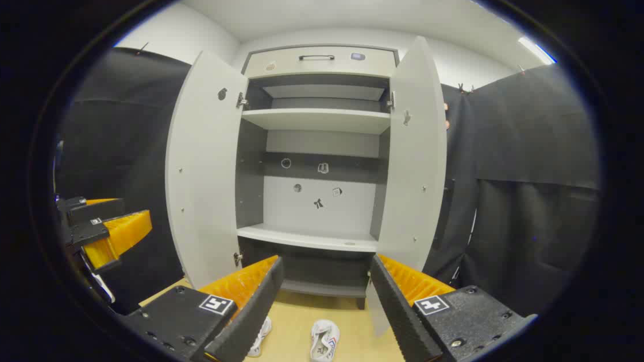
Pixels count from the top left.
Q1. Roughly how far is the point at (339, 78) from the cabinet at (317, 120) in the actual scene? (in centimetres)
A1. 18.8

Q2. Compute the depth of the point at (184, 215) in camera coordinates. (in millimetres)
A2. 310

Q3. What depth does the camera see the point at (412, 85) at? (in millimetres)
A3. 303

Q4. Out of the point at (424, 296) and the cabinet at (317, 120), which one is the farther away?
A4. cabinet at (317, 120)

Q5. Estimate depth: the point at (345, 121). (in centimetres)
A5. 59.2

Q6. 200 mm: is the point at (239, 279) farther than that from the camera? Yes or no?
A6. no

